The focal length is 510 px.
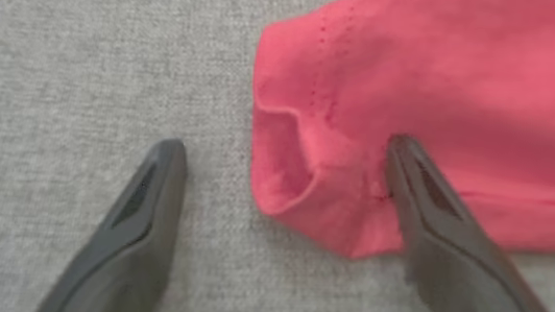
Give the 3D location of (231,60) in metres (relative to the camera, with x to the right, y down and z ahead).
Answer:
(-0.010, -0.022, 0.113)

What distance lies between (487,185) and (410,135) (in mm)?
19

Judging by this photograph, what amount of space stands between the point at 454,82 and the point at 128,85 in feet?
0.222

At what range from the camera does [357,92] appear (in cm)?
10.4

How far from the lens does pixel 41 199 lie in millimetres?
94

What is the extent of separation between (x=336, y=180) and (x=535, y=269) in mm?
42

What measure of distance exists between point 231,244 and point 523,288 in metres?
0.047

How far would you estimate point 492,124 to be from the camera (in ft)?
0.338

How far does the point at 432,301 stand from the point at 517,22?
0.068m

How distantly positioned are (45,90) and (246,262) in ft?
0.180

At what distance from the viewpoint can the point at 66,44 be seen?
0.111 m

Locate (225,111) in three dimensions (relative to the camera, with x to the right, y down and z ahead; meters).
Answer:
(-0.011, -0.010, 0.106)

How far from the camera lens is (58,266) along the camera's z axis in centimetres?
8.8

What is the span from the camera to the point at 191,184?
98 millimetres

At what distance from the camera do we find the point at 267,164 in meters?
0.100

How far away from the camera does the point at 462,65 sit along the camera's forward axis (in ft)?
0.347

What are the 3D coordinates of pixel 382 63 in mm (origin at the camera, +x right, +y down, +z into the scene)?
(21, -19, 102)

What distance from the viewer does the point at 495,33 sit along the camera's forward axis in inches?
4.37
